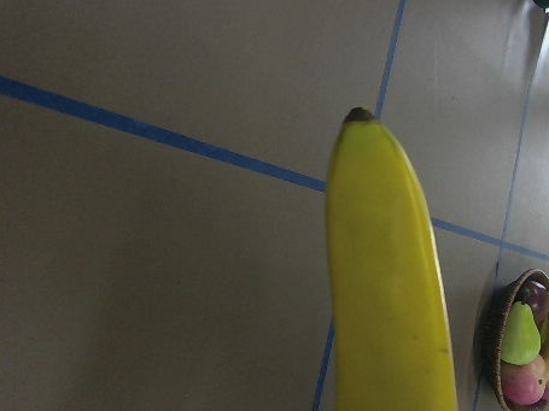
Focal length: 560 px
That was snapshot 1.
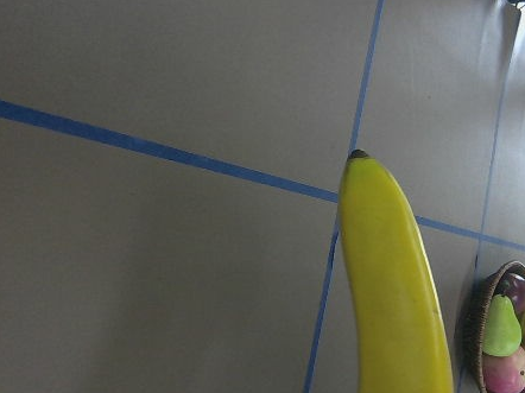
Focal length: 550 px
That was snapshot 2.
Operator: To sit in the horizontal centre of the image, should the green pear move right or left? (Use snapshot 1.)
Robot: left
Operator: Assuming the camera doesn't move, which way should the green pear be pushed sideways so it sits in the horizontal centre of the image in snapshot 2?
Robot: left
